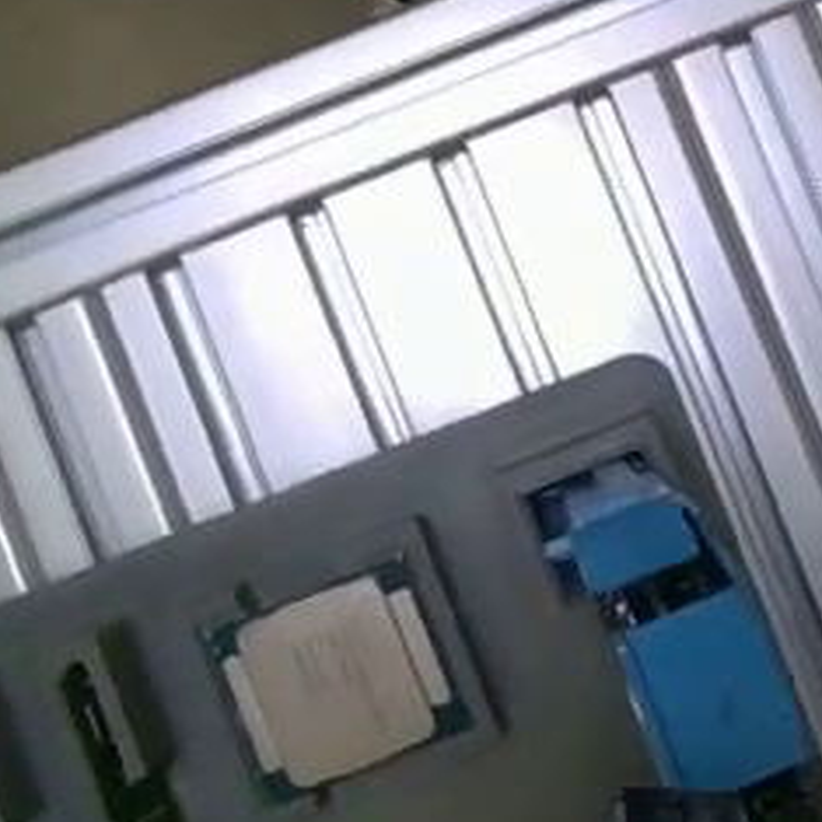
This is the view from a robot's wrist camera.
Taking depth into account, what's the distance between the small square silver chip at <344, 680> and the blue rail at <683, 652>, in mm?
159
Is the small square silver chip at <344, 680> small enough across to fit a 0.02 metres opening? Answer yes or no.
No
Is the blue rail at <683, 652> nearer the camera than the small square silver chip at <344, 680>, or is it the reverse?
blue rail
